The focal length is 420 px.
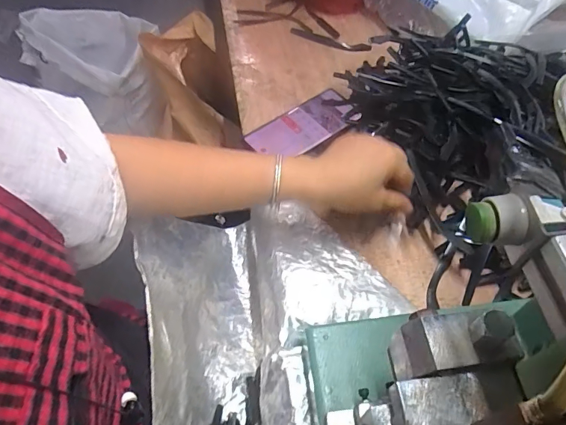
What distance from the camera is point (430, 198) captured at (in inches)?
19.58

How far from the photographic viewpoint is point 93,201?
32.9 centimetres

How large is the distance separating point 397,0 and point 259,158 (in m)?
0.473

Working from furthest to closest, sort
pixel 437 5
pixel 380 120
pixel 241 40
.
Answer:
pixel 241 40
pixel 437 5
pixel 380 120

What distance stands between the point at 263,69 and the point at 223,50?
53.1cm

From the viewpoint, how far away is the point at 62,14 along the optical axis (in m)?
1.165

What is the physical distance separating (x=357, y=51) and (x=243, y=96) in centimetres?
22.6

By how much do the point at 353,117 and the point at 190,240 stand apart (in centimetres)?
28.3

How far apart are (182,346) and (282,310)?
11.5 centimetres

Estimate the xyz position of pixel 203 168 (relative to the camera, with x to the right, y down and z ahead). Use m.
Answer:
(-0.078, -0.043, 0.424)

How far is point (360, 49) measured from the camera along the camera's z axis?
719mm

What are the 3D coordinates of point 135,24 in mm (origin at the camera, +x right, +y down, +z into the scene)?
(-411, -528, 1217)

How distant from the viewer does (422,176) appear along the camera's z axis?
0.499m

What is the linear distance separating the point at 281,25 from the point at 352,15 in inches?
5.51

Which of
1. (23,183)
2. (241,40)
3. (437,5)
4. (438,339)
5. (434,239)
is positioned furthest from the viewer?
(241,40)

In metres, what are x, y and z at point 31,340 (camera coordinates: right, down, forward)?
(-0.144, 0.073, 0.253)

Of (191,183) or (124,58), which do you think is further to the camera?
(124,58)

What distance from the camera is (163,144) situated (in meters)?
0.419

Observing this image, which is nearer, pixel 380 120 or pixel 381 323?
pixel 381 323

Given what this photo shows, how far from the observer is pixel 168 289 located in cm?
47.7

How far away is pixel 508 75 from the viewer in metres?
0.567

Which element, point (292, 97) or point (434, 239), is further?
point (292, 97)

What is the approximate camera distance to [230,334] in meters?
0.547
